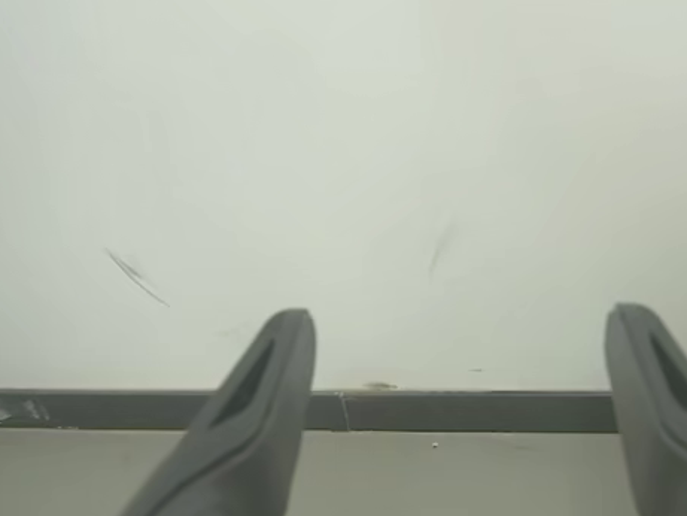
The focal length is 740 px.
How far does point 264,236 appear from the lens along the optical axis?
618 mm

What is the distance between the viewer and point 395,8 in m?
0.509

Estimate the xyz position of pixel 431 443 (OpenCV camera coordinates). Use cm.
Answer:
(8.2, 17.3, 67.0)

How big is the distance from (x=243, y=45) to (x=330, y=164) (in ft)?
0.327

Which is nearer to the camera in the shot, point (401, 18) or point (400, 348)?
point (401, 18)

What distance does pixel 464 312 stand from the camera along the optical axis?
2.003 ft

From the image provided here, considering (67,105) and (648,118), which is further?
(67,105)

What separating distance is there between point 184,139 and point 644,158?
339 millimetres

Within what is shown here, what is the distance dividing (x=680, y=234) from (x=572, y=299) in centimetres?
9.5

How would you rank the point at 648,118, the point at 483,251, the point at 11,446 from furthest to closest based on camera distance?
the point at 11,446 > the point at 483,251 > the point at 648,118

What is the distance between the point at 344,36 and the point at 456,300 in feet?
0.717

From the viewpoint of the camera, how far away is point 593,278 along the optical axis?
1.863 ft

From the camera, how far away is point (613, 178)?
0.527 m

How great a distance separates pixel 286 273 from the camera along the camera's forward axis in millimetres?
629

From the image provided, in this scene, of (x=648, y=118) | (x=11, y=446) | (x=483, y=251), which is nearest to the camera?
(x=648, y=118)

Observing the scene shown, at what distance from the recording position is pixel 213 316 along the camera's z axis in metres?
0.669

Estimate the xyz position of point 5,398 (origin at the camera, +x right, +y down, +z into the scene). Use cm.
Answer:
(-34.2, 14.5, 77.5)

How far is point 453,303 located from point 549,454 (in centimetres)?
16.9

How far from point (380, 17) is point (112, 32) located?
0.193 meters

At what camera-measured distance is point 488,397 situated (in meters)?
0.649

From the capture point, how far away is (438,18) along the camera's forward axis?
1.656 ft

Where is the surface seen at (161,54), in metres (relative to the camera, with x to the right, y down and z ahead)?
(-0.126, -0.141, 0.562)

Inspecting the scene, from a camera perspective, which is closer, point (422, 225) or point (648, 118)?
point (648, 118)
